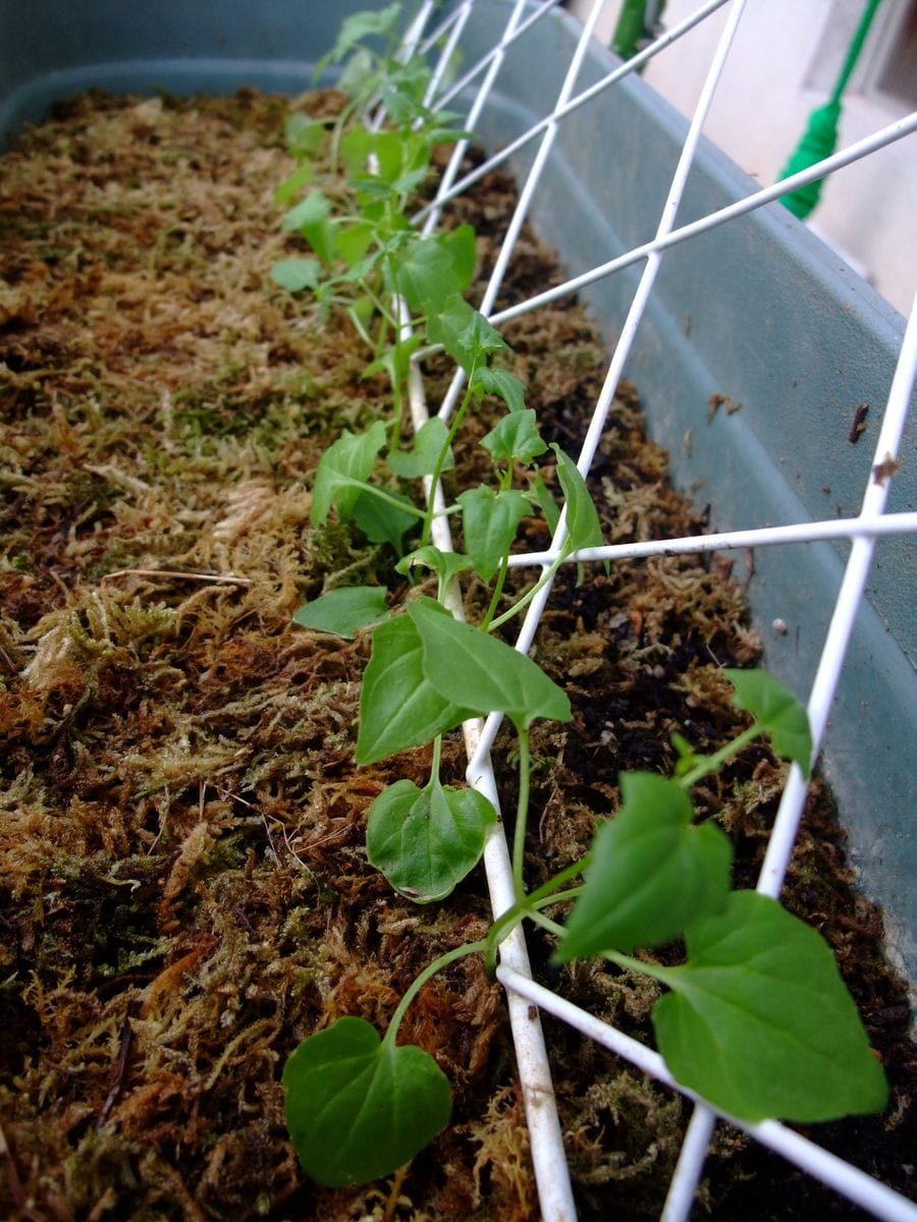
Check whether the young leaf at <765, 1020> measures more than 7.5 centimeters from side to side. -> No.
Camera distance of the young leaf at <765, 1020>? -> 0.216 meters.
